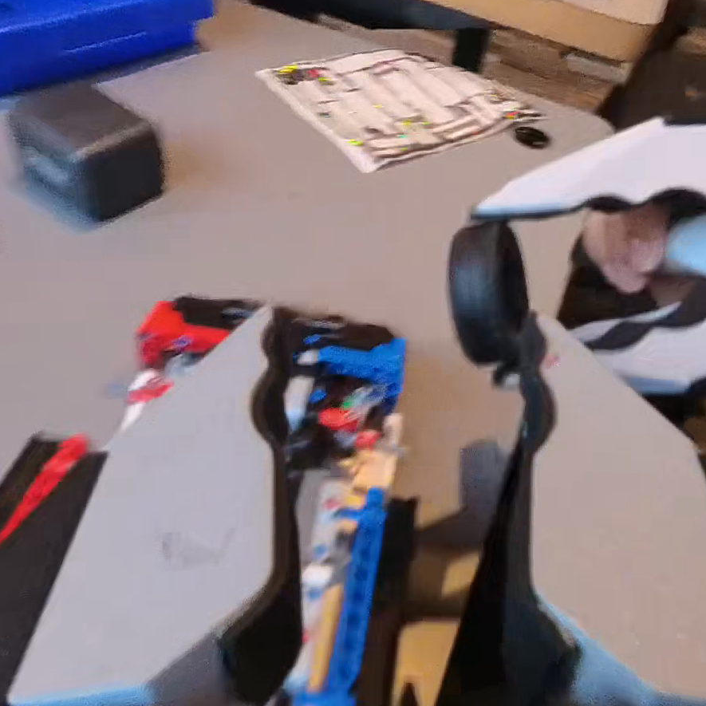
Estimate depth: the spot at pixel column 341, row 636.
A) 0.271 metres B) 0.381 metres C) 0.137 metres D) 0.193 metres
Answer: D) 0.193 metres
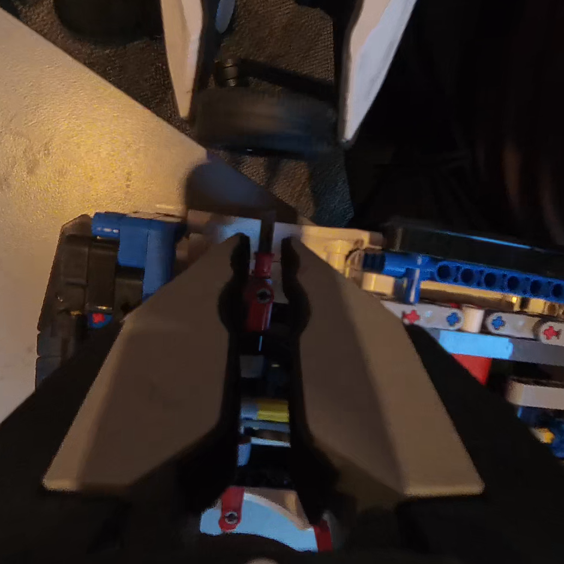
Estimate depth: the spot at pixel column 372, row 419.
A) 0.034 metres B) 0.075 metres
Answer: B) 0.075 metres
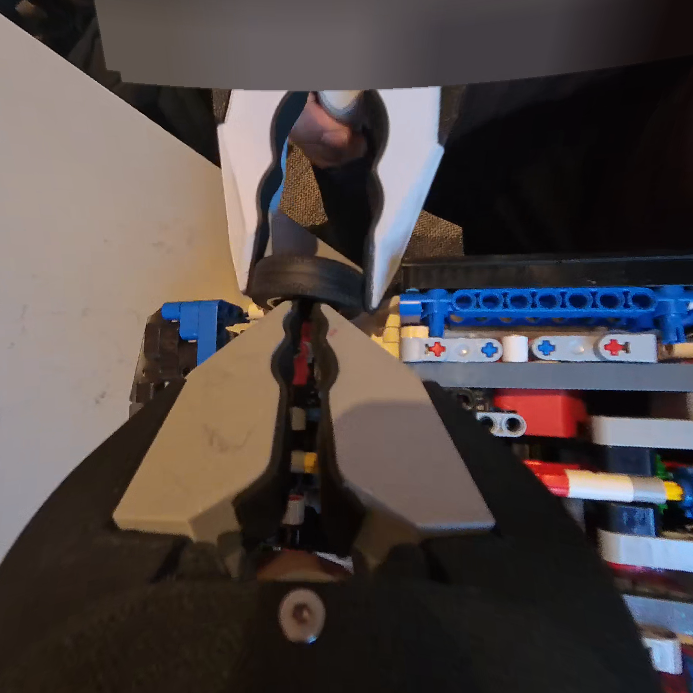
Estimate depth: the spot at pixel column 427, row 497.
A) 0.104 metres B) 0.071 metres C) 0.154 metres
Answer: B) 0.071 metres
